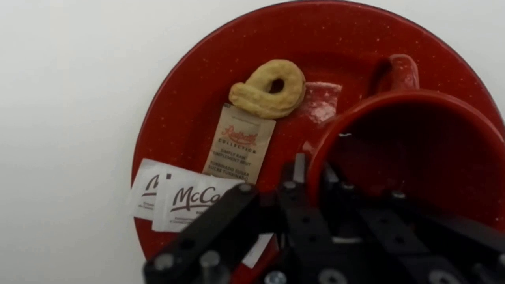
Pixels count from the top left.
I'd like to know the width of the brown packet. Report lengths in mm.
41 mm or so.

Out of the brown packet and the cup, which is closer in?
The cup, by the look of it.

